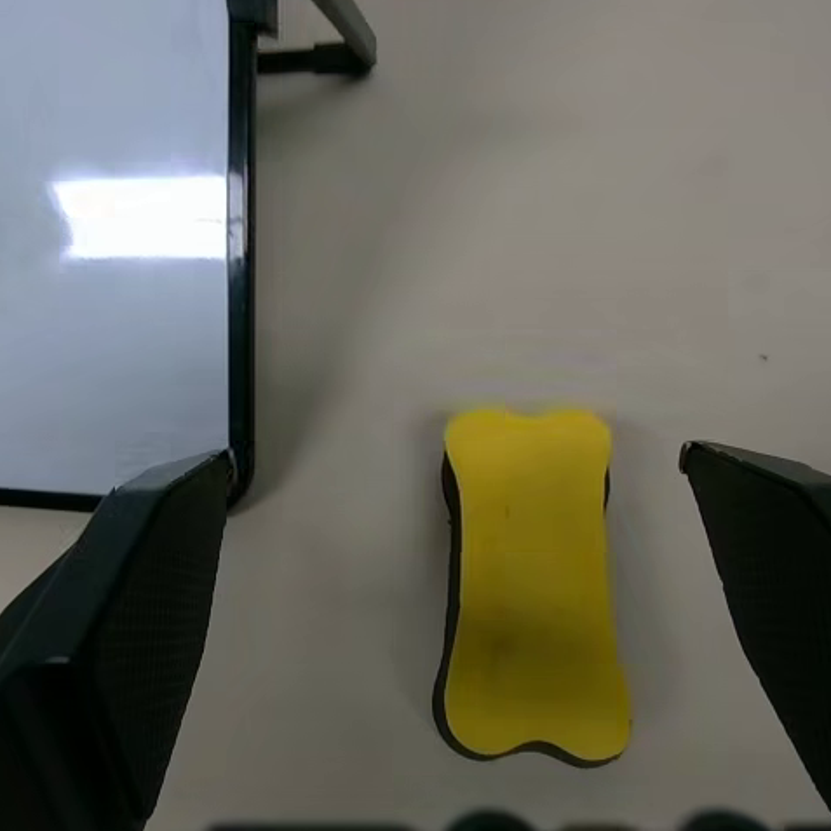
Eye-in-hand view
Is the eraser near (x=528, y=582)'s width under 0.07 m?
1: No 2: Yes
2
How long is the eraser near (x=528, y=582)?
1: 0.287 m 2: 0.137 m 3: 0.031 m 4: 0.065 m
4
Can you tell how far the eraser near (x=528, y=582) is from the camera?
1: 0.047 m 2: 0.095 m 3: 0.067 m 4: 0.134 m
4
